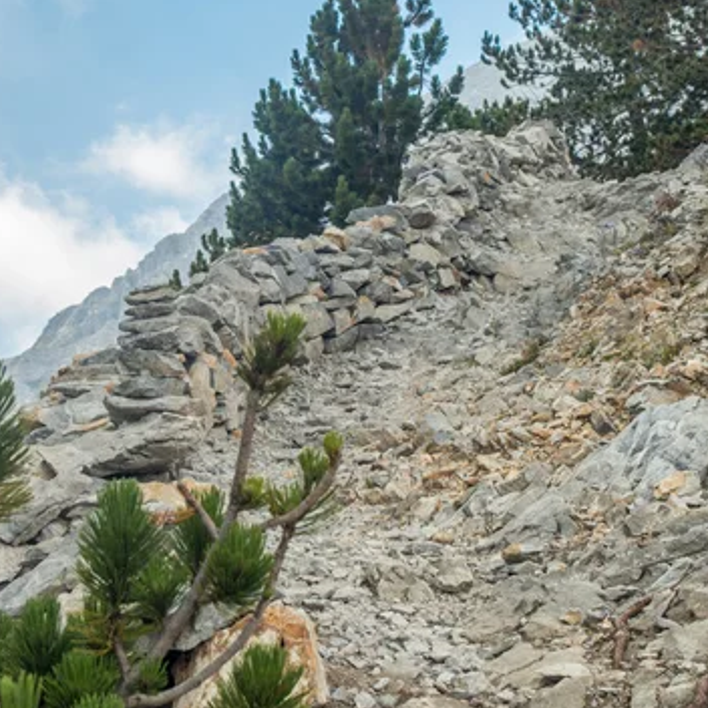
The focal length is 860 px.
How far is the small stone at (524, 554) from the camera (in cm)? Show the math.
Endpoints: (501, 556), (543, 549)
True size ≈ 29.3 cm
Apparent size = √((543 − 501)² + (556 − 549)²) = 43 px
Depth = focal length × true size ÷ apparent size = 860 × 29.3 ÷ 43 = 586.0 cm
